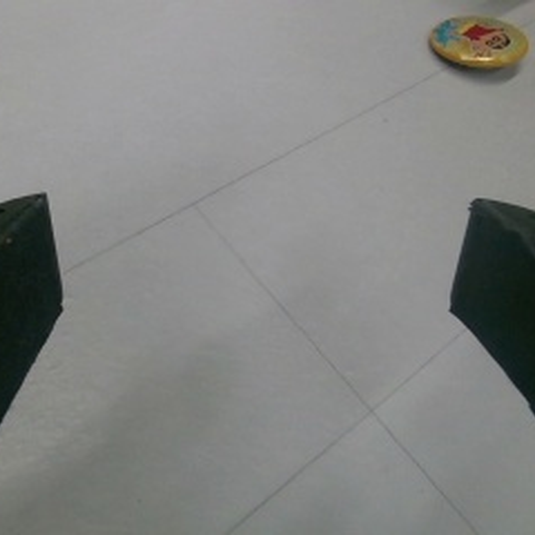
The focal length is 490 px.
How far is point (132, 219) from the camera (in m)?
0.172
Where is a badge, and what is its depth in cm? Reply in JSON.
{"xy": [480, 43], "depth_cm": 22.4}
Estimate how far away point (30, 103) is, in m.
0.201
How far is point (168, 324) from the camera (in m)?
0.152
